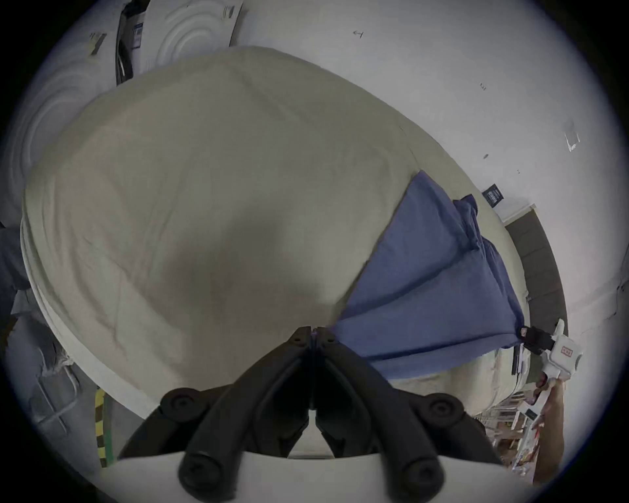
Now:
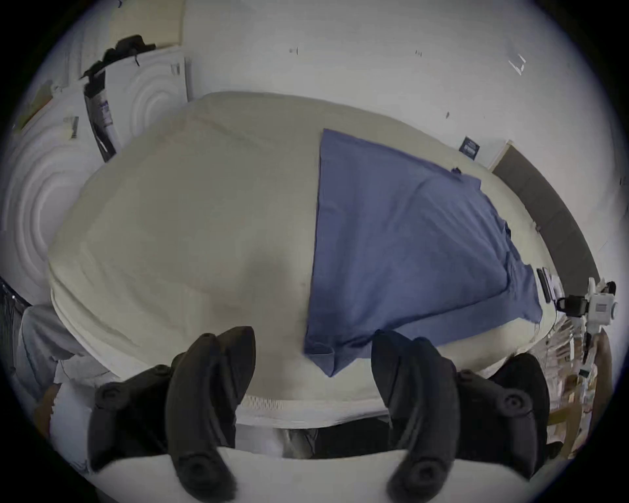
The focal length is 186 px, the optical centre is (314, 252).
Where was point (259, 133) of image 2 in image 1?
[286, 98]
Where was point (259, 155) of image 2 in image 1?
[275, 123]
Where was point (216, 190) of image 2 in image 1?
[205, 149]
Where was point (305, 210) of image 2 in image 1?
[304, 211]
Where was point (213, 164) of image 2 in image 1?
[217, 117]
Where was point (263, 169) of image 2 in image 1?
[273, 140]
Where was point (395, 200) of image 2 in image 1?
[412, 232]
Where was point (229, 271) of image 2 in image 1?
[181, 266]
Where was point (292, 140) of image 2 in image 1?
[320, 118]
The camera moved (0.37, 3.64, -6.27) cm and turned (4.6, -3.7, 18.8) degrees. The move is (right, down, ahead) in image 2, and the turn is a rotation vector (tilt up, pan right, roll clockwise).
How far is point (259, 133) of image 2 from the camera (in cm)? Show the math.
Match in image 1: (286, 98)
Lens distortion: too large to triangulate
Estimated depth ≈ 38.3 cm
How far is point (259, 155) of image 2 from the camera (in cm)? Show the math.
Match in image 1: (275, 123)
Lens distortion: too large to triangulate
Estimated depth ≈ 32.6 cm
